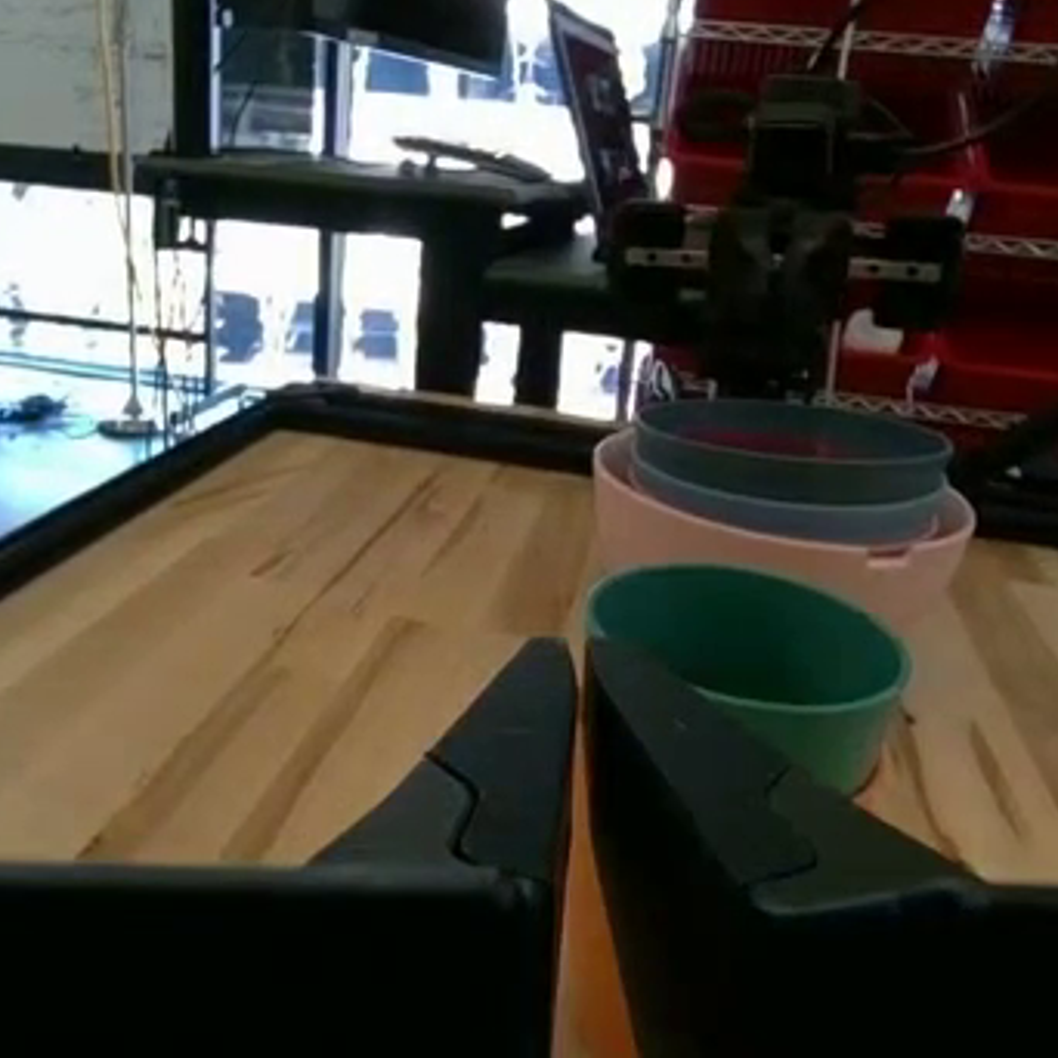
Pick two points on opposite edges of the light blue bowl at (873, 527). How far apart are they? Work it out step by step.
Physical size ≈ 12.8 cm
Edges: (642, 490), (934, 520)
Size in pixels = √((934 - 642)² + (520 - 490)²) = 294 px
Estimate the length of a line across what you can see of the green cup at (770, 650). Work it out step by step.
Physical size ≈ 6.9 cm
Edges: (643, 569), (888, 726)
Size in pixels = √((888 - 643)² + (726 - 569)²) = 291 px
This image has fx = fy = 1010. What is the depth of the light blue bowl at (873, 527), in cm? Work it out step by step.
Distance = focal length × physical size / size in pixels = 1010 × 12.8 / 294 = 44.0 cm
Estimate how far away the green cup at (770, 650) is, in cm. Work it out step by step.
Distance = focal length × physical size / size in pixels = 1010 × 6.9 / 291 = 23.9 cm
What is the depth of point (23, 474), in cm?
275.1
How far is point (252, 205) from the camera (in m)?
1.13
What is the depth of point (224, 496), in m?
0.65
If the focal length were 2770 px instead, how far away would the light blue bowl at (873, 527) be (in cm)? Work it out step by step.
Distance = focal length × physical size / size in pixels = 2770 × 12.8 / 294 = 120.6 cm
